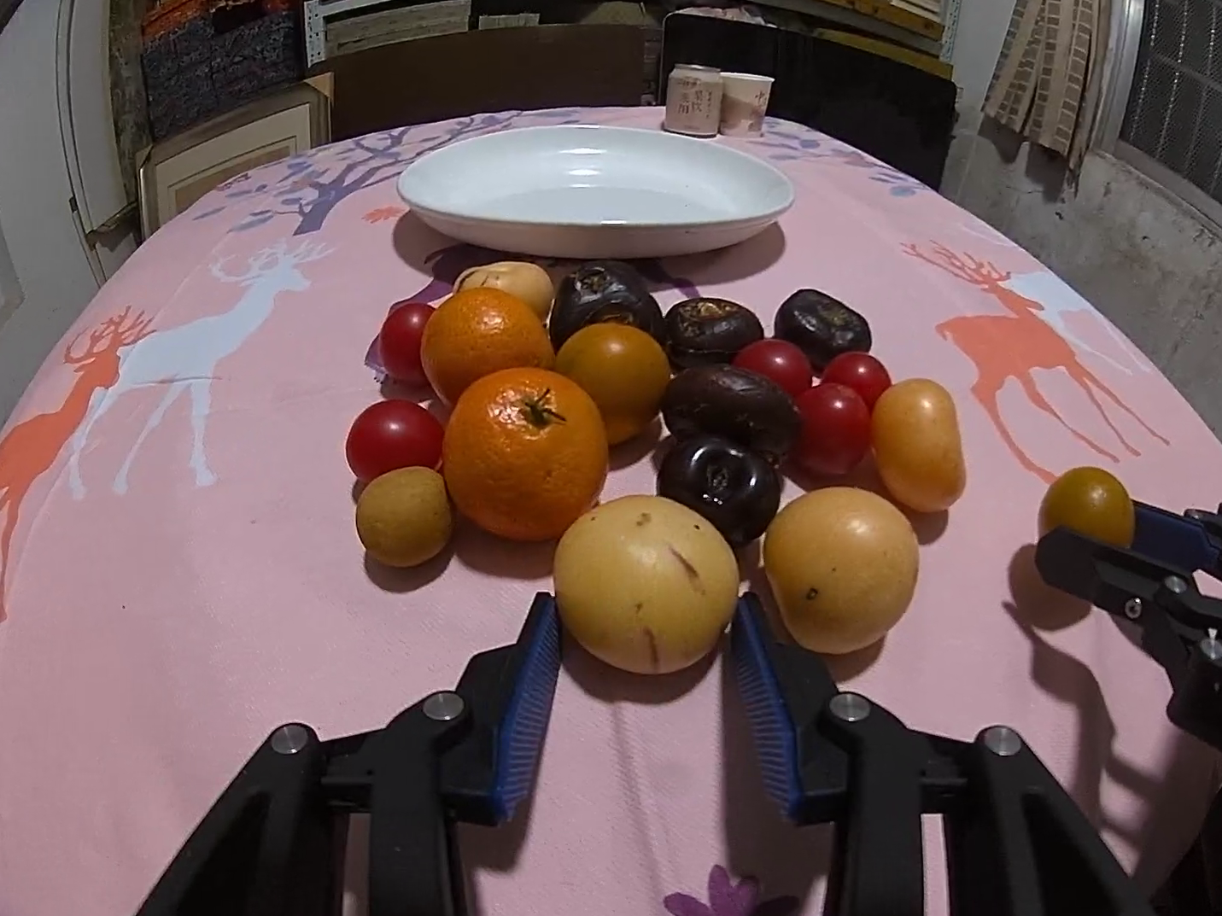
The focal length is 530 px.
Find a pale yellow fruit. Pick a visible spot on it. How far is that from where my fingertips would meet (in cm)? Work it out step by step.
Where the fingertips would meet: pixel (643, 615), depth ≈ 13.1 cm
Pale yellow fruit: pixel (643, 583), depth ≈ 10.4 cm
Ahead = object depth - fingertip depth = 10.4 - 13.1 = -2.7 cm
Right of the fingertips ≈ 0.0 cm
Down from the fingertips ≈ -1.4 cm
Distance = √(ahead² + right² + down²) = √((-2.7)² + 0.0² + (-1.4)²) = 3.0 cm
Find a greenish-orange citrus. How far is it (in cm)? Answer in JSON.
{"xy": [1084, 504], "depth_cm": 11.7}
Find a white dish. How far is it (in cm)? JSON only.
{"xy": [597, 195], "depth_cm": 33.0}
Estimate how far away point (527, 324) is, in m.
0.156
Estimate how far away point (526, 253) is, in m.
0.240
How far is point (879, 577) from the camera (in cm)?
10.9
